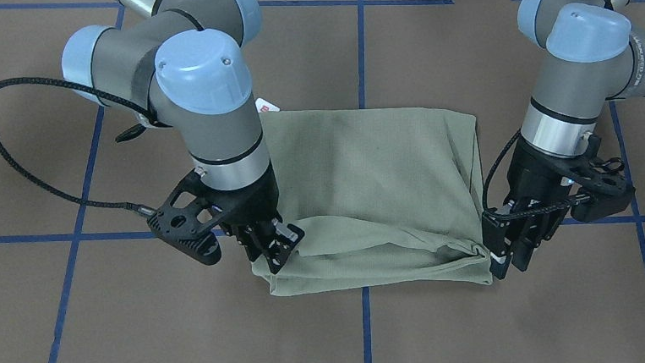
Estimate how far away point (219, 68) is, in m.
0.504
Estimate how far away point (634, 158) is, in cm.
89.7
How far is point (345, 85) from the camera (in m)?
0.927
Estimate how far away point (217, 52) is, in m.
0.510
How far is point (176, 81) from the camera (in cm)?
49.8
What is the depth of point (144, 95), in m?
0.537
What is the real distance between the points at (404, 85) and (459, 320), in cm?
37.3
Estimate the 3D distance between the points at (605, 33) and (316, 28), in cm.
53.3
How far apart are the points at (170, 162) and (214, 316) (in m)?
0.237
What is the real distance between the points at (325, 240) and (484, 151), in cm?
28.0
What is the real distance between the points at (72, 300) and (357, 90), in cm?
49.3
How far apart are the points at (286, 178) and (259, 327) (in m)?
0.207
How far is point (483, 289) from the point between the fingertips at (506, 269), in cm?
7.7
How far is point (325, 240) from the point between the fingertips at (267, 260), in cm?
7.8
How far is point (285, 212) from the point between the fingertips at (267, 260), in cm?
9.0
